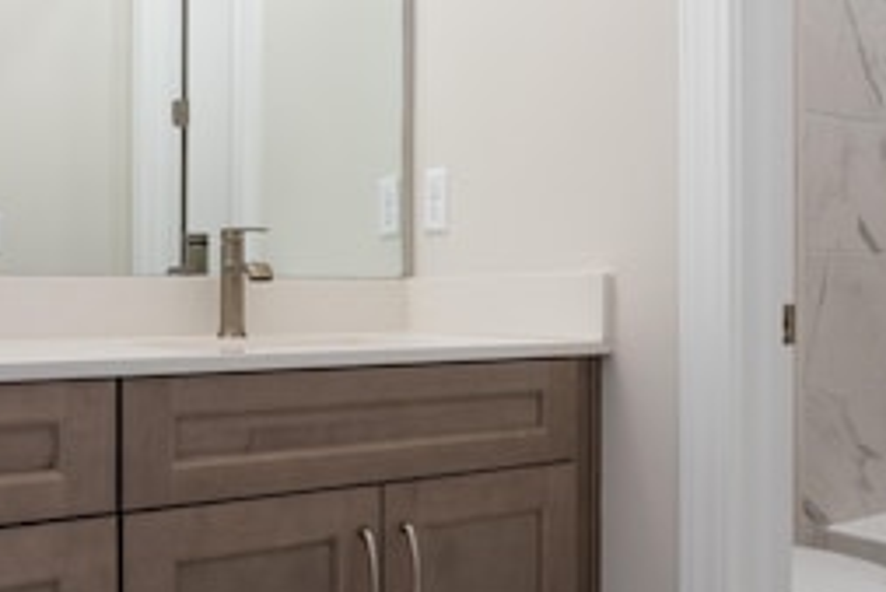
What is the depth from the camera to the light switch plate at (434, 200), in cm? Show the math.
Opposite edges: (434, 166), (434, 235)
Actual size across the view ~ 12.6 cm
Apparent size = 235 - 166 = 69 px
Focal length ~ 1060 px
Distance = focal length * actual size / apparent size = 1060 * 12.6 / 69 = 193.6 cm
